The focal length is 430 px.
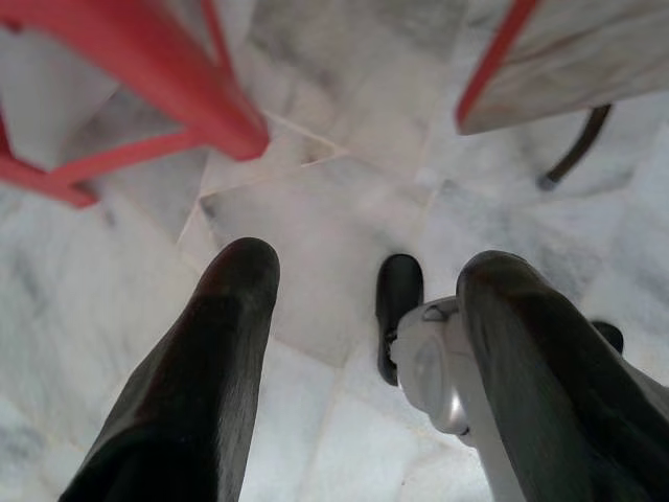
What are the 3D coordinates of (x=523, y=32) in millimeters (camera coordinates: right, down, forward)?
(90, -105, 205)

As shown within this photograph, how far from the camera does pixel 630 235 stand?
0.645 metres

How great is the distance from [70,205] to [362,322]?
0.506 meters

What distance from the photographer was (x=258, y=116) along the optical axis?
0.634m

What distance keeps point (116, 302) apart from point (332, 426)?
398 mm

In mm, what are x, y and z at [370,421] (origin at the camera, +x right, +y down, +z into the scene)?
(51, 268, 662)

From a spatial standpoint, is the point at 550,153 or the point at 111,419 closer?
the point at 111,419

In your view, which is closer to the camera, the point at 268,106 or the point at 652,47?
the point at 652,47

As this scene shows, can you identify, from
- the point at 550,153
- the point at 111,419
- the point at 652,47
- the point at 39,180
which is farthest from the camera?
the point at 550,153

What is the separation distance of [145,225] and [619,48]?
0.643 metres

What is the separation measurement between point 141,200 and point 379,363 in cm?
45.6

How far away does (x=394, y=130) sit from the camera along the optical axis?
656mm

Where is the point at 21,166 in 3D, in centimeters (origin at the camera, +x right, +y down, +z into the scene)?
(-37.9, -10.0, 50.7)

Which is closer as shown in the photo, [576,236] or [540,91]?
[540,91]

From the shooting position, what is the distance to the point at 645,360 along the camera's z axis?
25.53 inches

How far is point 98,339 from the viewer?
0.685m

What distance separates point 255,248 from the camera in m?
0.100

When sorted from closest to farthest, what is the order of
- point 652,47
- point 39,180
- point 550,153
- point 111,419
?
point 111,419
point 652,47
point 39,180
point 550,153

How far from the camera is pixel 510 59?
0.229 m

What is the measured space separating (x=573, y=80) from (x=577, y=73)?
1.0 cm

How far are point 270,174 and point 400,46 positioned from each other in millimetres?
282

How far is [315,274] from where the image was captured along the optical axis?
665 millimetres

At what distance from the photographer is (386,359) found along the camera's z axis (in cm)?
64.9
